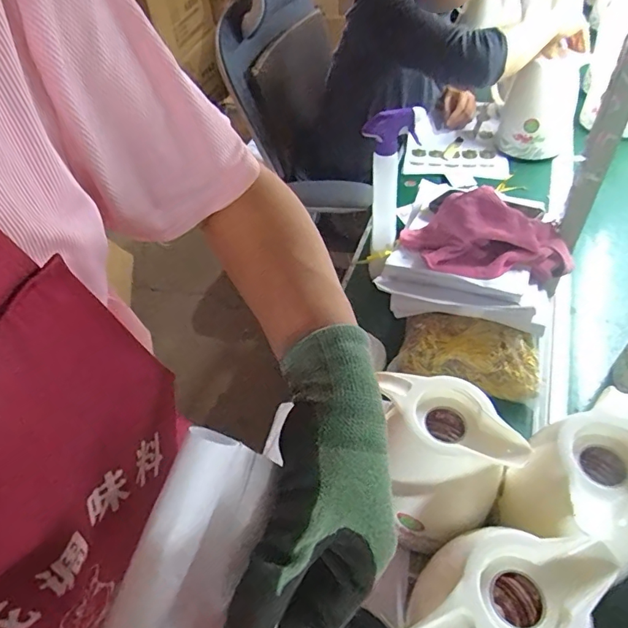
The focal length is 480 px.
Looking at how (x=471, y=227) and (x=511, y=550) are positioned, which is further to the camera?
(x=471, y=227)

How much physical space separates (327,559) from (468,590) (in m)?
0.176

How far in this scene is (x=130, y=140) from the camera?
28.7 cm

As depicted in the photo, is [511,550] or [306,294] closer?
[306,294]

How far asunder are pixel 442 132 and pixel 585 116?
336mm

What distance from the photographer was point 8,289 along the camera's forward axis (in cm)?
18.4

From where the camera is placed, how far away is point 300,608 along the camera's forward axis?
24.3 centimetres

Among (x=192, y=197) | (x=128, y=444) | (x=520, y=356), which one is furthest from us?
(x=520, y=356)

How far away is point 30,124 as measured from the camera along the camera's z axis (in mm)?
208

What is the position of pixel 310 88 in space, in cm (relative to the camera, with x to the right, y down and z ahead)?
(-1.1, -61.1, 130.2)

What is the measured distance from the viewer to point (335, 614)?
0.785ft

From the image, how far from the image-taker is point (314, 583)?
0.246 meters

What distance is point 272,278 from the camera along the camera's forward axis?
32.9 centimetres

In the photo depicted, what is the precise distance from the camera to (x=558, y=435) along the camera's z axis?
17.68 inches

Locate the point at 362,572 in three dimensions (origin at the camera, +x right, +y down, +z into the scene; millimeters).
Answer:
(24, 129, 241)

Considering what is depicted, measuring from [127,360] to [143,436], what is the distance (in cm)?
5.4

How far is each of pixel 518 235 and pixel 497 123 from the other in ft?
2.037

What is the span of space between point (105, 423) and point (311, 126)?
1.219 m

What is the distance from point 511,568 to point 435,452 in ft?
0.351

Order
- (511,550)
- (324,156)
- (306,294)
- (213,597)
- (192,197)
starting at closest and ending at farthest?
1. (213,597)
2. (306,294)
3. (192,197)
4. (511,550)
5. (324,156)

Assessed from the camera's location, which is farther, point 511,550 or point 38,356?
point 511,550

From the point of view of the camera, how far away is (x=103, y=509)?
0.257m

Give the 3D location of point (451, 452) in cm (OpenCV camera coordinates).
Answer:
(12.6, 12.7, 44.1)
